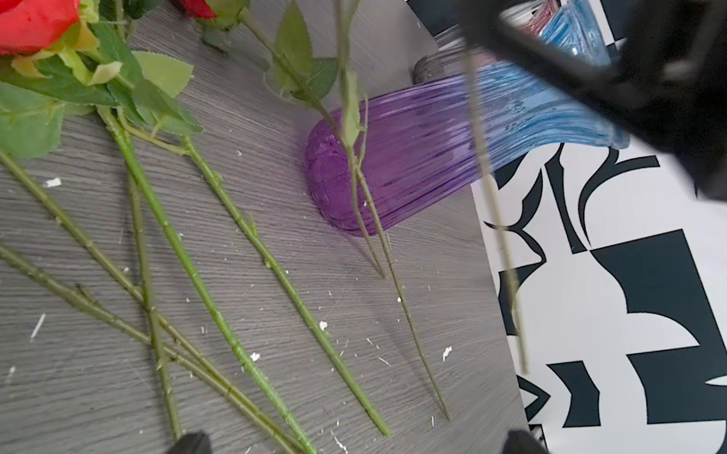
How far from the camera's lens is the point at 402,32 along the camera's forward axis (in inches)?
27.24

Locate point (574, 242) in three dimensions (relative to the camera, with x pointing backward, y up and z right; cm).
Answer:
(-77.3, -2.4, 37.3)

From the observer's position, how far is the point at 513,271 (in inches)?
32.31

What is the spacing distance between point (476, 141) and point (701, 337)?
0.602m

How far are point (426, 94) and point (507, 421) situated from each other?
50.3 centimetres

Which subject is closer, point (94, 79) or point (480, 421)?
point (94, 79)

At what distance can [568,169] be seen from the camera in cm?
79.1

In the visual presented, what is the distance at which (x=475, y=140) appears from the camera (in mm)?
307

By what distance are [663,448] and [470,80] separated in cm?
67.3

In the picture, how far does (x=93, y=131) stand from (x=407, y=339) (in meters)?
0.325

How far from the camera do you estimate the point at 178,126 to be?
0.220m

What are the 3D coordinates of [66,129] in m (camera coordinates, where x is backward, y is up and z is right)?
(-0.196, 0.043, -0.139)

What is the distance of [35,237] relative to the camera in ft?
0.573

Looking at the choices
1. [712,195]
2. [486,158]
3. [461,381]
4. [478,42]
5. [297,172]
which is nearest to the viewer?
[712,195]

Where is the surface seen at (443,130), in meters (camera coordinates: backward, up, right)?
(-0.312, 0.066, 0.058)

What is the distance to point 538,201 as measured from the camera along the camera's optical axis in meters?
0.813

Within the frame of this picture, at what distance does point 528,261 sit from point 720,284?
0.273m

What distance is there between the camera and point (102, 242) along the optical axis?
7.79 inches

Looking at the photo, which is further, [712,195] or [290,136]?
[290,136]

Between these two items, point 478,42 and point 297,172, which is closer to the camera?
point 478,42

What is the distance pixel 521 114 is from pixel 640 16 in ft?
0.527

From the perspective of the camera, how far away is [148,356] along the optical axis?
8.01 inches

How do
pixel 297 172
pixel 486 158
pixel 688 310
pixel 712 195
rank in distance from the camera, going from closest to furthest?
pixel 712 195, pixel 486 158, pixel 297 172, pixel 688 310
